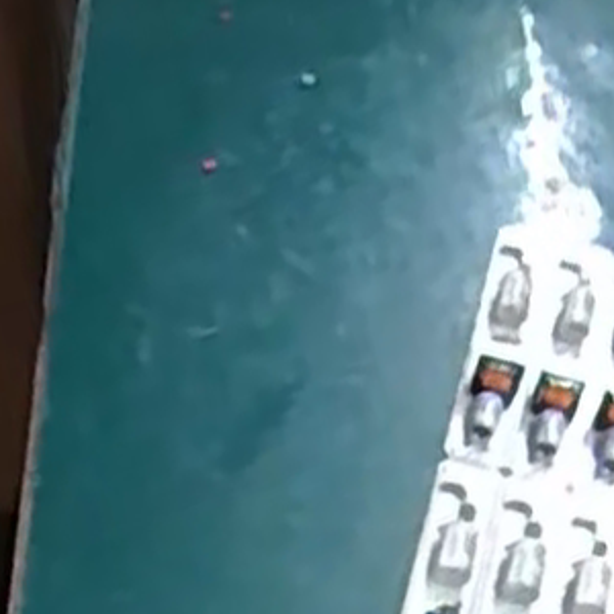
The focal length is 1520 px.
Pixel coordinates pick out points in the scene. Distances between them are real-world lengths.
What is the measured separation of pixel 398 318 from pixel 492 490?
0.172 ft

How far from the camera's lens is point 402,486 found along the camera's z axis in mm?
339

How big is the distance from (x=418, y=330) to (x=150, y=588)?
0.096 m

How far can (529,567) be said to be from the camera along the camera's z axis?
12.69 inches

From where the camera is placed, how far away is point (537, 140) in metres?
0.411

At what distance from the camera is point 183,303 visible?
36.2 cm

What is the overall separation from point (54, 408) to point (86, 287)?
36mm

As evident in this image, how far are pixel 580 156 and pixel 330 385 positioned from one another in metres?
0.103

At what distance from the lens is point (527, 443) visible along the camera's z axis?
13.69 inches

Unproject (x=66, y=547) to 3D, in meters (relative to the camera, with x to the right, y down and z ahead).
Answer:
(-0.051, 0.051, 0.319)

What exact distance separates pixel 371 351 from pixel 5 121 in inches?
20.02

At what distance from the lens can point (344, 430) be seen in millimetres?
347

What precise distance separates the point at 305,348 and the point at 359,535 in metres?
0.051

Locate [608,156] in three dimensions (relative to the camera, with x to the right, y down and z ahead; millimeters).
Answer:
(80, -40, 410)

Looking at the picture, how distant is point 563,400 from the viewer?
353 millimetres

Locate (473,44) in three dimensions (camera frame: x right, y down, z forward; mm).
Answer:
(47, -74, 441)

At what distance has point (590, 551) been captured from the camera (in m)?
0.330

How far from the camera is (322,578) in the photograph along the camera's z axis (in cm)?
32.3
